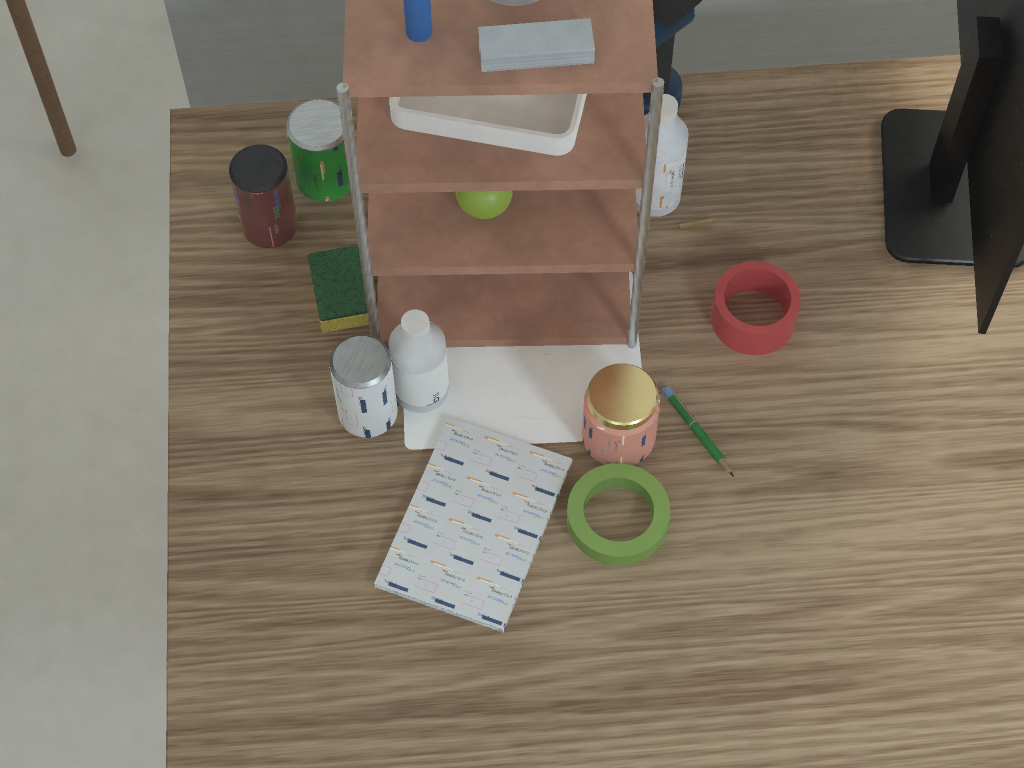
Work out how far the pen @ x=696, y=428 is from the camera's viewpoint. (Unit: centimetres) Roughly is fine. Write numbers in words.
two hundred nine centimetres
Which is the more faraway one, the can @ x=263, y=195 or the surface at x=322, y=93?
the surface at x=322, y=93
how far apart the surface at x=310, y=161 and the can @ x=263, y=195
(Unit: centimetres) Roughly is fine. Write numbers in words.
eight centimetres
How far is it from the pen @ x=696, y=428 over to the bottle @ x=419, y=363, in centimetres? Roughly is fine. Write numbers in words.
thirty-two centimetres
